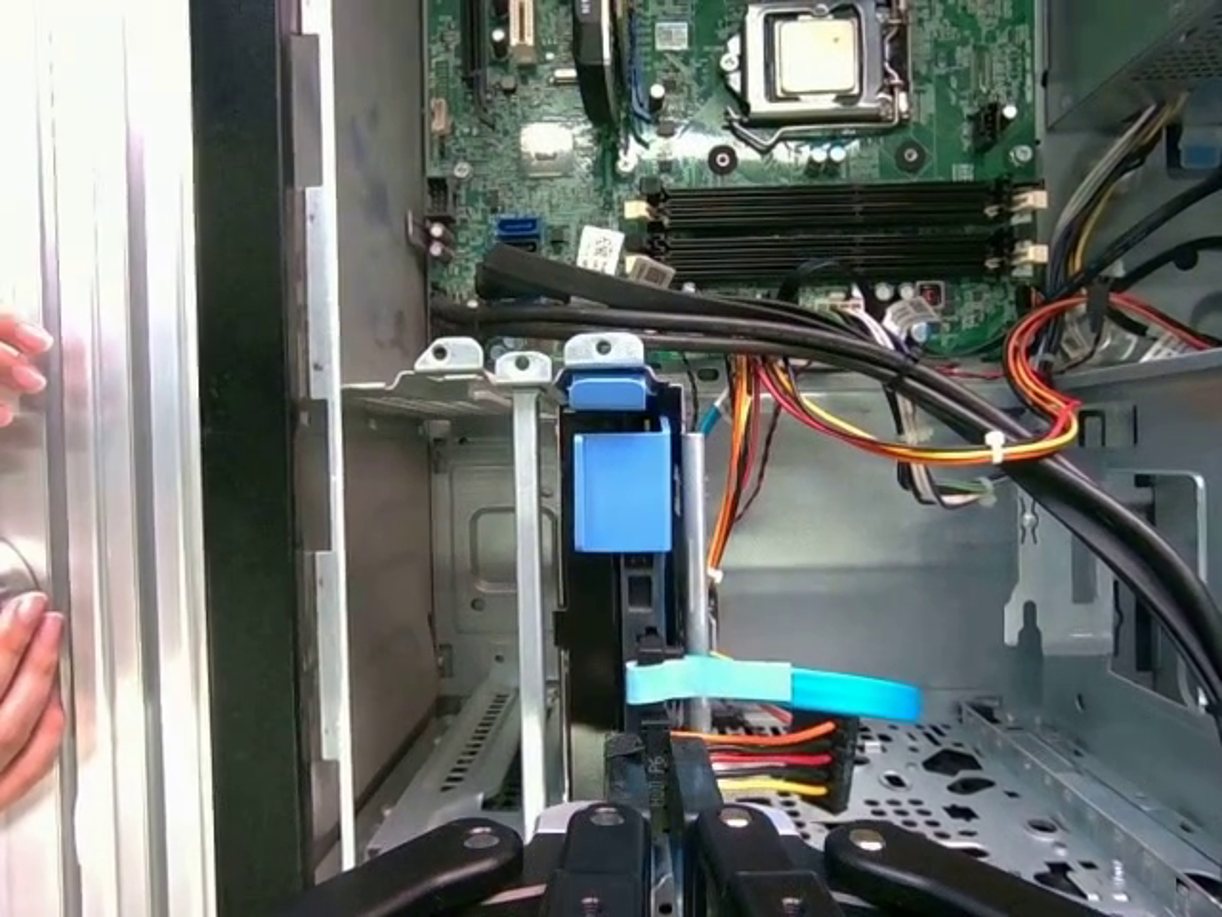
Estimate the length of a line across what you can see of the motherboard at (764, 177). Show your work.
Real size ≈ 24.3 cm
Endpoints: (430, 177), (1037, 177)
Size in the image = 1037 − 430 = 607 px
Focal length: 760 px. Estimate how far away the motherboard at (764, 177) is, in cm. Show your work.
Distance from the camera = focal length × real size / size in the image = 760 × 24.3 / 607 = 30.4 cm
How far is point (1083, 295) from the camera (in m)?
0.275
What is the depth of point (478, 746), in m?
0.247
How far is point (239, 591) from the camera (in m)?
0.151
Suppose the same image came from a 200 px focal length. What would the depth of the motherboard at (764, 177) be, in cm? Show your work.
Distance from the camera = focal length × real size / size in the image = 200 × 24.3 / 607 = 8.0 cm
